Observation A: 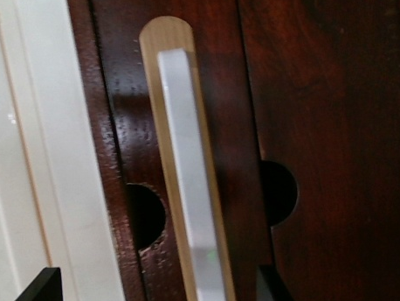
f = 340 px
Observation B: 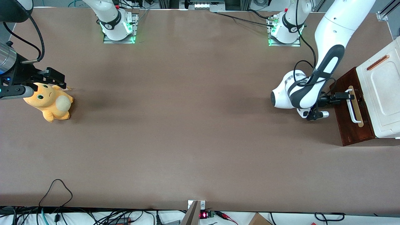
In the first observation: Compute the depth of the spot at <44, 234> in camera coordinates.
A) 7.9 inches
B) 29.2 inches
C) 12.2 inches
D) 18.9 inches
A

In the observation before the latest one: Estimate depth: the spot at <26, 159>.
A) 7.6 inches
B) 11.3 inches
A

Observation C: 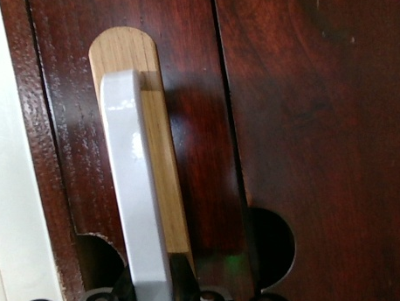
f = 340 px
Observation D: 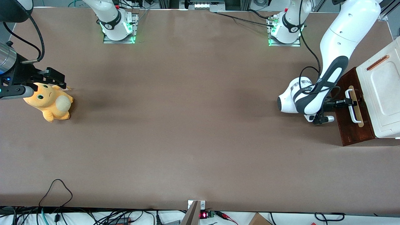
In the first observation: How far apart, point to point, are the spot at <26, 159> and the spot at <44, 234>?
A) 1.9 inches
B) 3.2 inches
A

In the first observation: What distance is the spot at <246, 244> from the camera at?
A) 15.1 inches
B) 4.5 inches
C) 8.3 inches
C

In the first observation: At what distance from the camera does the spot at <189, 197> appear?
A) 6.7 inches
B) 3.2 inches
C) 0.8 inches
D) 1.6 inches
A

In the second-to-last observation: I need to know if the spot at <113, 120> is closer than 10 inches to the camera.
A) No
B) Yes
B

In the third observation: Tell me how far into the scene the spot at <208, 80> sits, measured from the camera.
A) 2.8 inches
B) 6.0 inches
B

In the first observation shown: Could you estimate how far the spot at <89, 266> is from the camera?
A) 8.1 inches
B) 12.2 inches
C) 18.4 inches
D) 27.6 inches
A

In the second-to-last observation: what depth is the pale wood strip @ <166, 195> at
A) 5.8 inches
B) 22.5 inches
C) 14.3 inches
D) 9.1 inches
A

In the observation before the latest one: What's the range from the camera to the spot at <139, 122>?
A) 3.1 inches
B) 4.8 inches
B

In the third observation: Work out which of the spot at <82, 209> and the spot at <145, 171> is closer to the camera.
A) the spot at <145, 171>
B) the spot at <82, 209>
A

